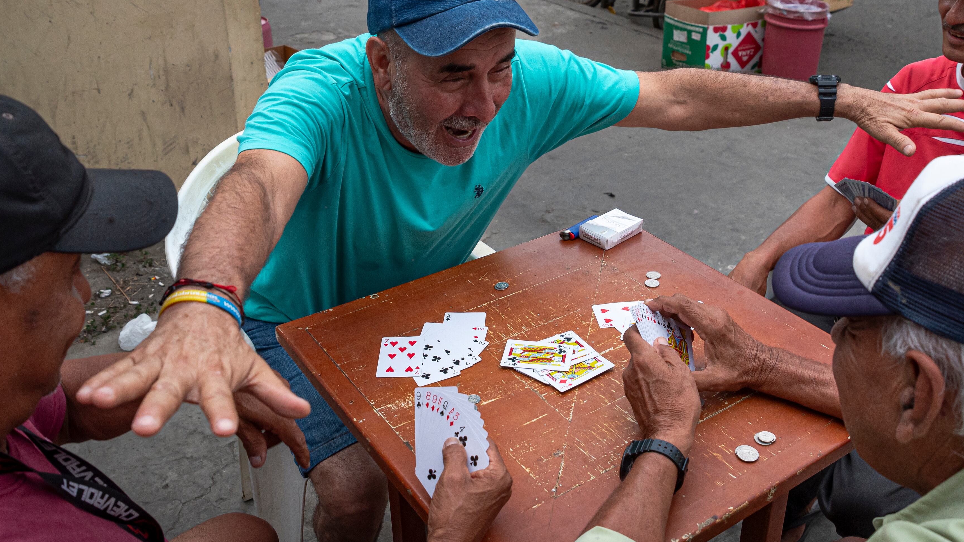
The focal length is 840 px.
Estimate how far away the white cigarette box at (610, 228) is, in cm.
249.6
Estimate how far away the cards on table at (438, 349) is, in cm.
198.6
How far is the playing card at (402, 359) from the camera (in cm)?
196.0
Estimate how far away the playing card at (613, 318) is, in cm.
211.7
